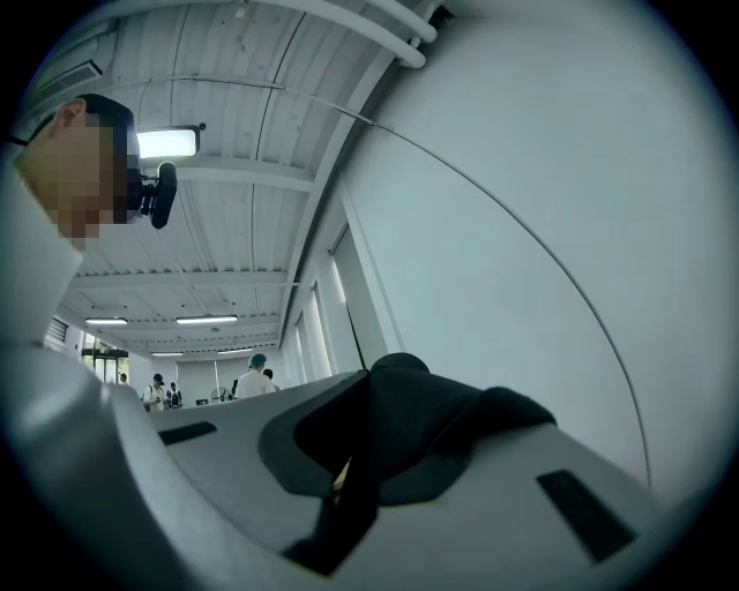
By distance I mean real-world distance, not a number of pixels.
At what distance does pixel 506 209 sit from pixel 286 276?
2.77 m

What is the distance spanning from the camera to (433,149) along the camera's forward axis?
0.63 metres

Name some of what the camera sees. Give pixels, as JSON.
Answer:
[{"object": "black strap", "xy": [346, 520]}]

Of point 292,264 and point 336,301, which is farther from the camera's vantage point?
point 292,264

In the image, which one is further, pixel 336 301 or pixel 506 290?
pixel 336 301

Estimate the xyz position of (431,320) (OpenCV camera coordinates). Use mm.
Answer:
(257, 130, 705)

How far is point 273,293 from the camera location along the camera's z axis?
3181 mm

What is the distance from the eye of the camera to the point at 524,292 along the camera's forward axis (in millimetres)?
416

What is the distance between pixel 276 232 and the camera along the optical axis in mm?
1938

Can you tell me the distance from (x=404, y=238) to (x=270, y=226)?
5.759 feet

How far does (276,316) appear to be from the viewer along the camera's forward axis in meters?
3.99

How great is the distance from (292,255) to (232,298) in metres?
1.91

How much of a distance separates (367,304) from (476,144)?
1263mm

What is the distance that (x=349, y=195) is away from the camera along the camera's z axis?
1246mm

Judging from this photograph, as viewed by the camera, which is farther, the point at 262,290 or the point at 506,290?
the point at 262,290

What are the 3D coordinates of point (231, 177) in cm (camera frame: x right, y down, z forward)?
(-107.0, -86.8, 98.4)

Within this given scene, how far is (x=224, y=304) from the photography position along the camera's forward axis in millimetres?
2926

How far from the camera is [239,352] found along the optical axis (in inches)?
156.02
